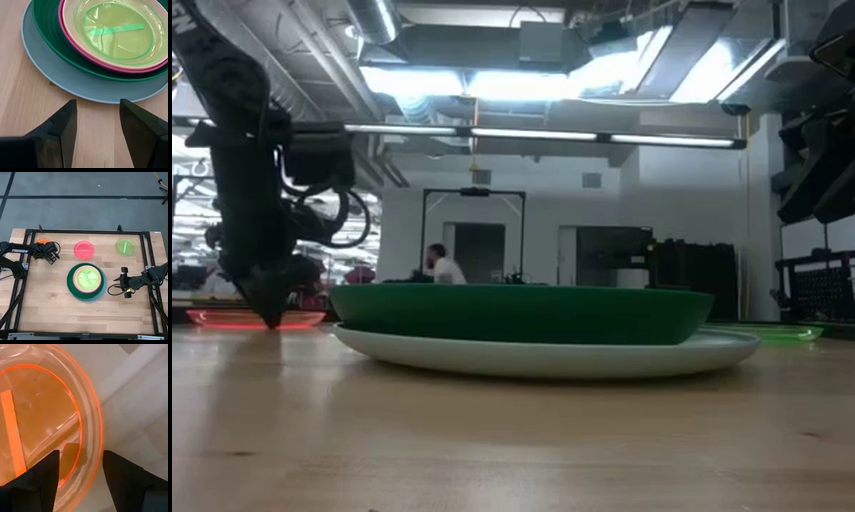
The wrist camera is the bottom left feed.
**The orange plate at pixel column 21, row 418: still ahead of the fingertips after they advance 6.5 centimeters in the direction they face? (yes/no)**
no

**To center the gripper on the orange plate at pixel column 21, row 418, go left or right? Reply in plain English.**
Relative to the end effector, the orange plate at pixel column 21, row 418 falls on the left.

